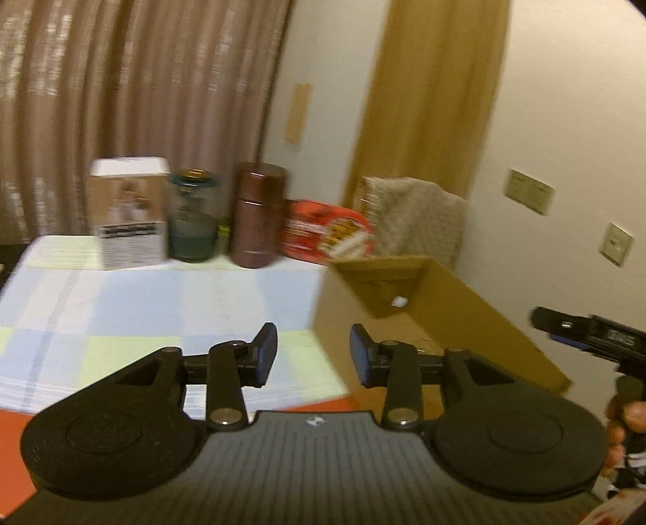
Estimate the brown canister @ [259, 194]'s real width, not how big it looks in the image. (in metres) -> Something like 0.101 m.
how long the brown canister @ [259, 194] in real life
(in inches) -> About 8.2 in.
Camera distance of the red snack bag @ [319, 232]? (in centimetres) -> 64.6 cm.
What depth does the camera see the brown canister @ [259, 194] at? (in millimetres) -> The brown canister @ [259, 194] sits about 538 mm away.
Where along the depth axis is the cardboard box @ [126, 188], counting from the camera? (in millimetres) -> About 423 mm.
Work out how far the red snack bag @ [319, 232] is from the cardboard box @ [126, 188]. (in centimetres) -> Looks like 39.8 cm.
